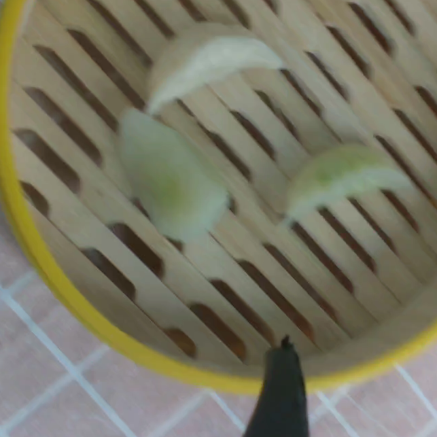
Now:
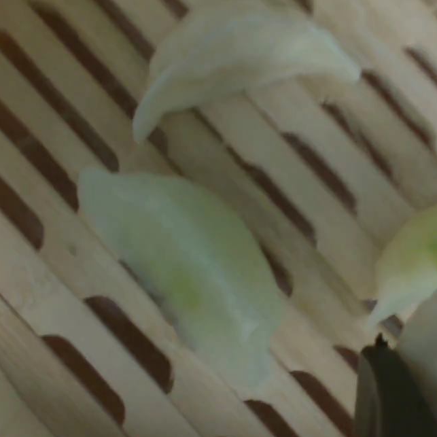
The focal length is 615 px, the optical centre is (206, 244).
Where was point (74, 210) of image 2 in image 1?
[99, 167]
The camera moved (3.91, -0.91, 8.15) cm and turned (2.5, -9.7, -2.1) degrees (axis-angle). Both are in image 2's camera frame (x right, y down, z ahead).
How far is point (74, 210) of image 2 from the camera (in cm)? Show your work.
Match in image 1: (99, 167)
Lens distortion: small
Without the rotation = (99, 167) rotated by (-2.5, 9.7, 2.1) degrees = (207, 193)
Shift in x = 207 − 74 = 133 px
Pixels from centre = 207 − 206 = 1 px
Depth = (focal length × move right − pixels from centre × move ahead) / shift = (615 × 3.91 − 1 × 8.15) / 133 = (2404.65 − 8.15) / 133 = 2396.5 / 133 = 18.0 cm
